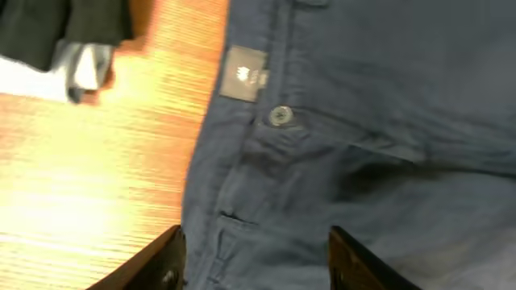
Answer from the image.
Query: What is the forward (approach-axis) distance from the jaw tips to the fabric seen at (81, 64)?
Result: For the fingertips to be even with the fabric seen at (81, 64), the arm must advance 12.0cm.
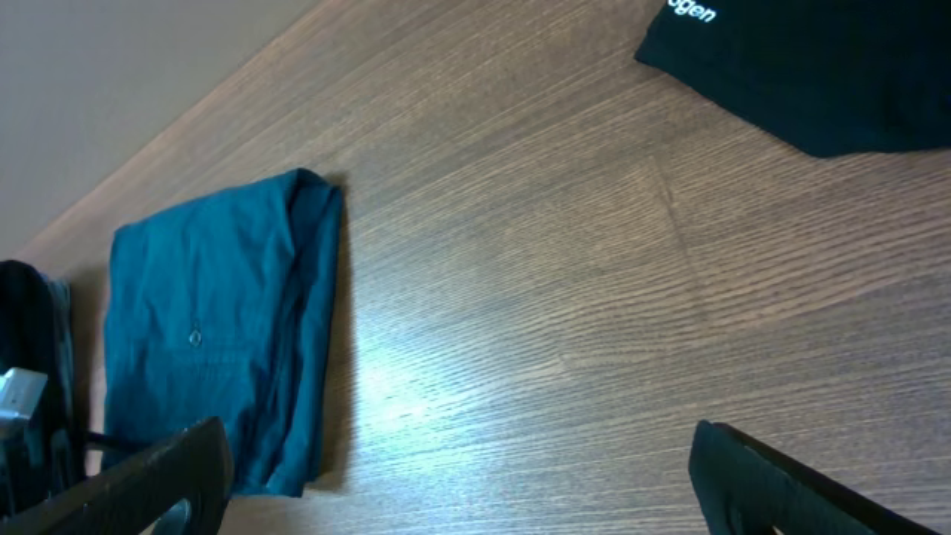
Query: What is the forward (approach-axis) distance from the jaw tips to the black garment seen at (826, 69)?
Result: For the fingertips to be even with the black garment seen at (826, 69), the arm must advance 16.3cm.
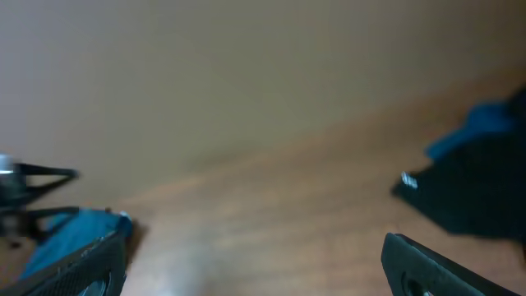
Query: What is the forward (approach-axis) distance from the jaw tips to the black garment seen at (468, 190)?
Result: For the fingertips to be even with the black garment seen at (468, 190), the arm must advance 25.6cm.
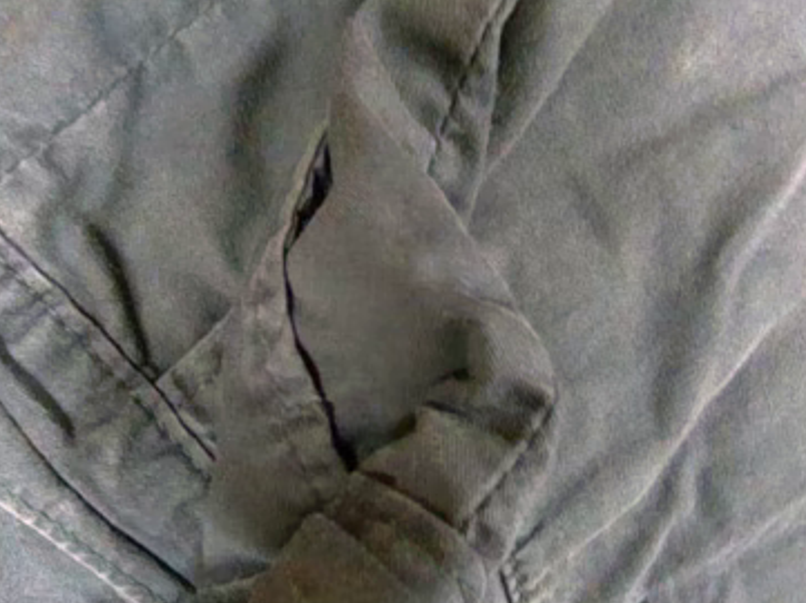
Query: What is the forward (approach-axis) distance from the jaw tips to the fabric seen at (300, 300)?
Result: For the fingertips to be even with the fabric seen at (300, 300), the arm must advance 4.1cm.
